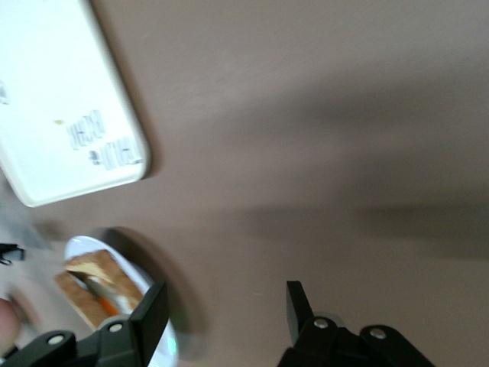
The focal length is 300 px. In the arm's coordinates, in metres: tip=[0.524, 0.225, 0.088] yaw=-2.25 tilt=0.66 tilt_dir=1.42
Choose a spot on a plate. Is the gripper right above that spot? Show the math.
Plate: pixel (170, 355)
Where the gripper would land: (293, 221)
Offset right in the picture ≈ -0.139 m
Offset up in the picture ≈ -0.224 m
Picture right, in the arm's axes = (cos(yaw), sin(yaw)) = (cos(-2.25), sin(-2.25)) = (-0.628, -0.778)
Picture up, in the arm's axes = (-sin(yaw), cos(yaw)) = (0.778, -0.628)
Move = offset right × picture right + offset up × picture up = -0.139 × (-0.628, -0.778) + (-0.224) × (0.778, -0.628) = (-0.087, 0.249) m
Target = tip + move = (0.524, 0.225) + (-0.087, 0.249) = (0.437, 0.474) m
Length of the move = √((-0.087)² + 0.249²) = 0.264 m
Lined up (within 0.02 m)? 0.264 ≥ 0.02, so no
